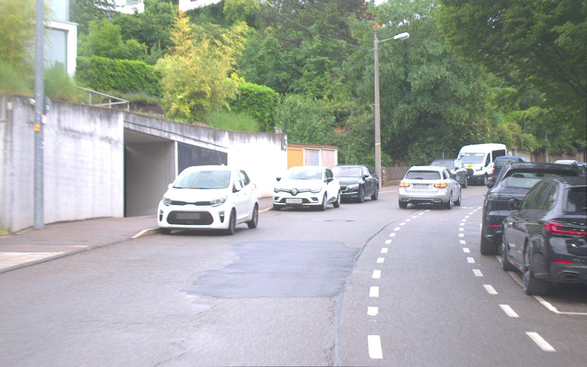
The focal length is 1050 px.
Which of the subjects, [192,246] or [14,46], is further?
[14,46]

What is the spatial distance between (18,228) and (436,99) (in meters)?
48.9

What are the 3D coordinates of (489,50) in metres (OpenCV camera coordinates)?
(4.46, -2.90, 23.58)

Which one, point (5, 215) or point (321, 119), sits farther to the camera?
point (321, 119)

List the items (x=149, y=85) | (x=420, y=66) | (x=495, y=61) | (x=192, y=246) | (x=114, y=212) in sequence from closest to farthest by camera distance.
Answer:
(x=192, y=246) → (x=495, y=61) → (x=114, y=212) → (x=149, y=85) → (x=420, y=66)

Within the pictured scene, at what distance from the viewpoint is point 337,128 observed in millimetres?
74061

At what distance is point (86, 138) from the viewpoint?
25051 millimetres

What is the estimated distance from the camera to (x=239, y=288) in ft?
43.4

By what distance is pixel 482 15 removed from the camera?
2072cm

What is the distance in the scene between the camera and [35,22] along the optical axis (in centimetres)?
2666

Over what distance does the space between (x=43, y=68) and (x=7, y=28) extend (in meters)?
1.38

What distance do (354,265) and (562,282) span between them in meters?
4.84

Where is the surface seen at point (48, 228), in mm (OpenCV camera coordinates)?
(-5085, 1014, 21877)

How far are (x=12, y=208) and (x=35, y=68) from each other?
5.97m

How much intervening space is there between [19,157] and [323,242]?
21.2ft

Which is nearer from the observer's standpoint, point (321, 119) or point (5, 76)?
point (5, 76)

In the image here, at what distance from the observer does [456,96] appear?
67.6m

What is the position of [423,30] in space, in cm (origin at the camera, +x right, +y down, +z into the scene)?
(914, -1026, 7233)

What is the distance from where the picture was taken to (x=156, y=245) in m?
19.9

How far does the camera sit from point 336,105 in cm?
7602

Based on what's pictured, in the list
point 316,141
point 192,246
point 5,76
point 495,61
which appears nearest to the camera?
point 192,246

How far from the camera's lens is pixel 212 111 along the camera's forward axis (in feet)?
137

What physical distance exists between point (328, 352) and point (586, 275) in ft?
14.6
